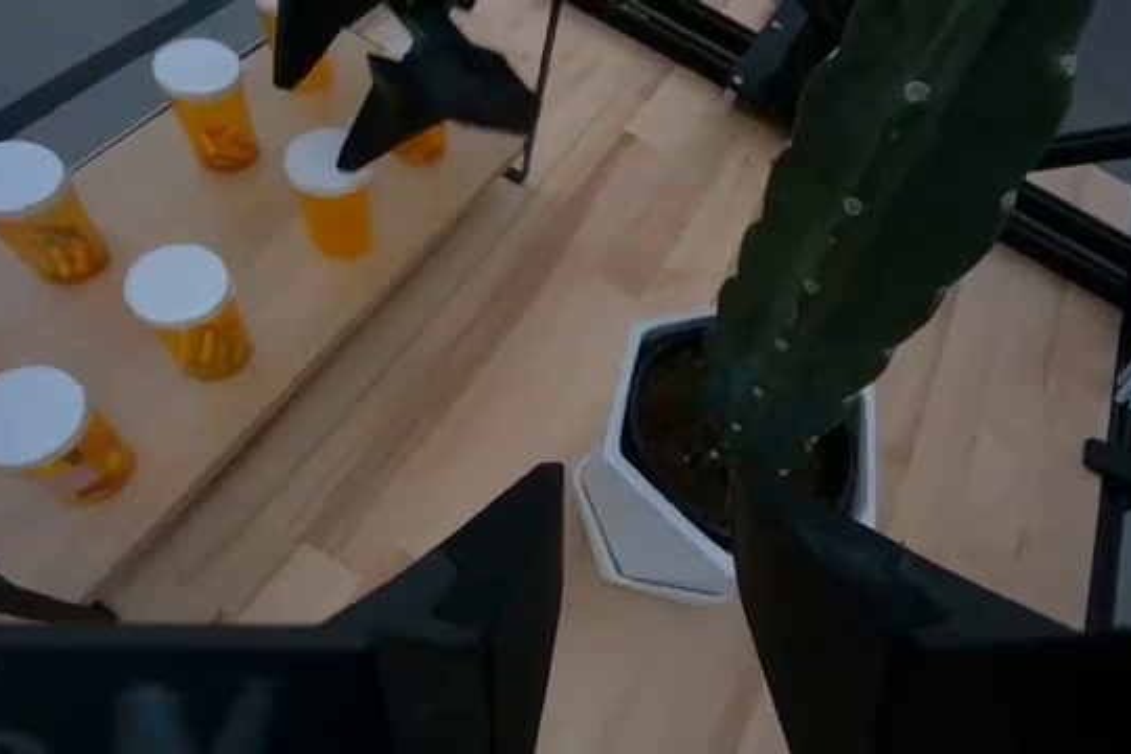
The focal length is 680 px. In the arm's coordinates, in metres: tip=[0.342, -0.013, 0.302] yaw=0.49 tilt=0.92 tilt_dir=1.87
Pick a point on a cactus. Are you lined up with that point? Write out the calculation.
Cactus: pixel (937, 101)
Spot straight below the gripper: (482, 705)
Error right in the picture ≈ 0.067 m
Error up in the picture ≈ 0.097 m
Picture right, in the arm's axes = (cos(yaw), sin(yaw)) = (cos(0.49), sin(0.49)) = (0.882, 0.471)
Picture up, in the arm's axes = (-sin(yaw), cos(yaw)) = (-0.471, 0.882)
Move = error right × picture right + error up × picture up = 0.067 × (0.882, 0.471) + 0.097 × (-0.471, 0.882) = (0.013, 0.117) m
Target = tip + move = (0.342, -0.013) + (0.013, 0.117) = (0.355, 0.104) m
Distance to move = √(0.013² + 0.117²) = 0.118 m
Lined up (within 0.02 m)? 0.118 ≥ 0.02, so no
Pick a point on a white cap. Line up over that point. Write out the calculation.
White cap: pixel (26, 411)
Spot straight below the gripper: (482, 705)
Error right in the picture ≈ -0.208 m
Error up in the picture ≈ 0.094 m
Picture right, in the arm's axes = (cos(yaw), sin(yaw)) = (cos(0.49), sin(0.49)) = (0.882, 0.471)
Picture up, in the arm's axes = (-sin(yaw), cos(yaw)) = (-0.471, 0.882)
Move = error right × picture right + error up × picture up = -0.208 × (0.882, 0.471) + 0.094 × (-0.471, 0.882) = (-0.228, -0.015) m
Target = tip + move = (0.342, -0.013) + (-0.228, -0.015) = (0.114, -0.028) m
Distance to move = √((-0.228)² + (-0.015)²) = 0.228 m
Already lined up (within 0.02 m)? 0.228 ≥ 0.02, so no
